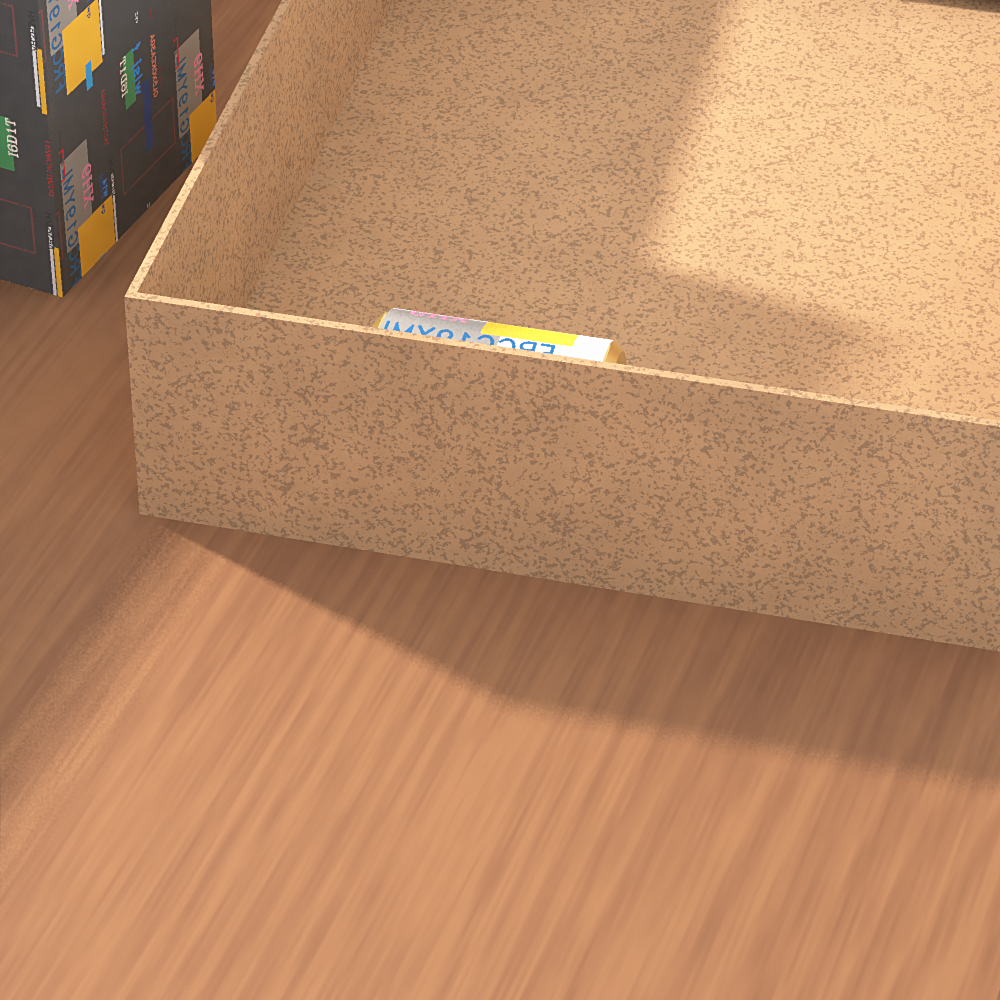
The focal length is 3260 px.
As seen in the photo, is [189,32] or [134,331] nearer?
[134,331]

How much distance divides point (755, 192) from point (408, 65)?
0.696 feet

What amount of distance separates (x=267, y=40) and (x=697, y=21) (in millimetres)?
328

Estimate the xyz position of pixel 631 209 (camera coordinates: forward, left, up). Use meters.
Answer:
(1.637, -0.066, 0.146)

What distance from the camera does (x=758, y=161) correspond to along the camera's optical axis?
1672 mm

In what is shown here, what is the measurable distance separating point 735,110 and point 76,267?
0.365 m

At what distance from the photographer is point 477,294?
1.579 metres

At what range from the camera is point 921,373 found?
153.6 cm

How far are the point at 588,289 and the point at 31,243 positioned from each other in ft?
0.884

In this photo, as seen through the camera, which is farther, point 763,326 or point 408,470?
point 763,326

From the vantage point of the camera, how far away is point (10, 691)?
136.2cm

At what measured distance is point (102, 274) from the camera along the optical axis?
5.221ft

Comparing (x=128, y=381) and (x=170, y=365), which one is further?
(x=128, y=381)

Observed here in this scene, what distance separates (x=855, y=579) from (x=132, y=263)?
1.386ft

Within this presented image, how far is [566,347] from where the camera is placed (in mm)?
1425

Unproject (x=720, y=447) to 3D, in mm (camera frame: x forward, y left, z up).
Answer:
(1356, -92, 22)

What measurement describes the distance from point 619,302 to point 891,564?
25.9cm

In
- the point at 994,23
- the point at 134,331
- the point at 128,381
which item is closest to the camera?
the point at 134,331

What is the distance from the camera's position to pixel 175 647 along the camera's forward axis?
4.544ft

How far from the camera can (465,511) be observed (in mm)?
1409

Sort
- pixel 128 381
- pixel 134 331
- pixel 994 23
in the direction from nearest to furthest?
pixel 134 331 → pixel 128 381 → pixel 994 23

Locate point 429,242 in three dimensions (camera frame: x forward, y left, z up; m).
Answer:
(1.612, 0.035, 0.127)

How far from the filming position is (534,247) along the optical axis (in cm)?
161.0
